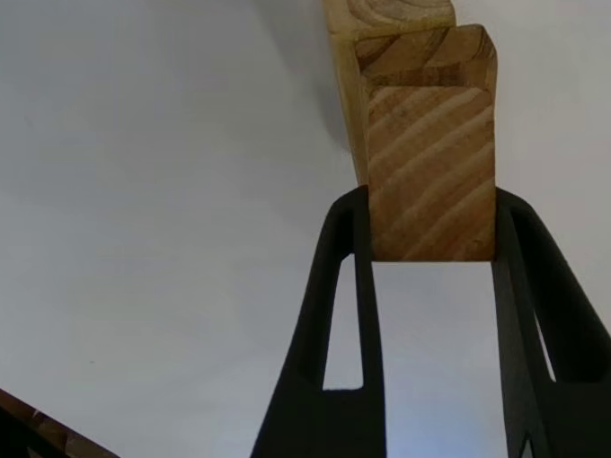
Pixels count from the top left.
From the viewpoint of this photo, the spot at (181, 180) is 0.193m away.
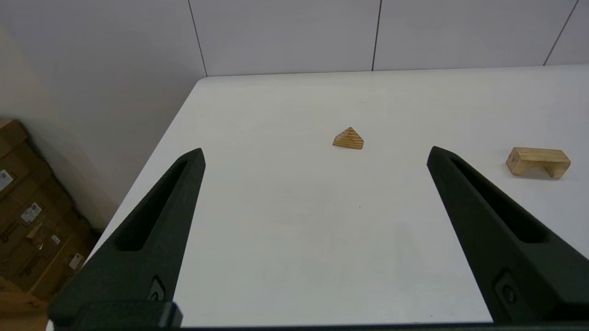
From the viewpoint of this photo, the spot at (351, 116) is 0.552m away.
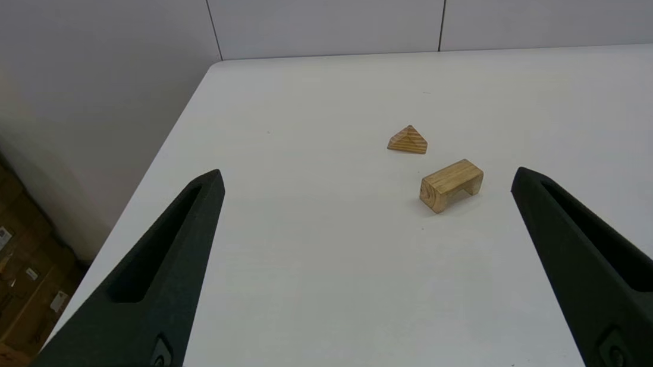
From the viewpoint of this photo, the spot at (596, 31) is 0.649m away.
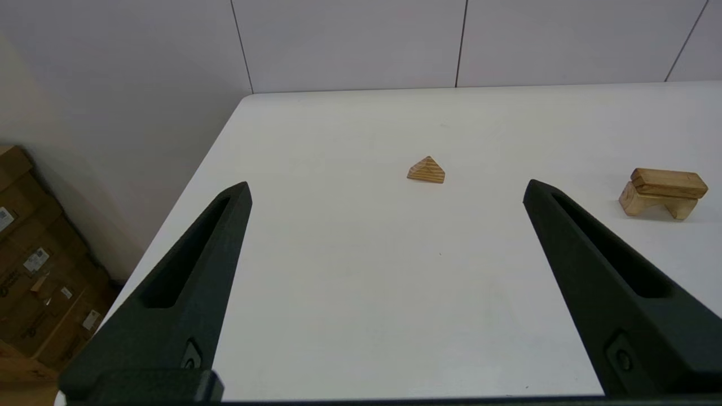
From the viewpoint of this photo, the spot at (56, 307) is 1.006m away.
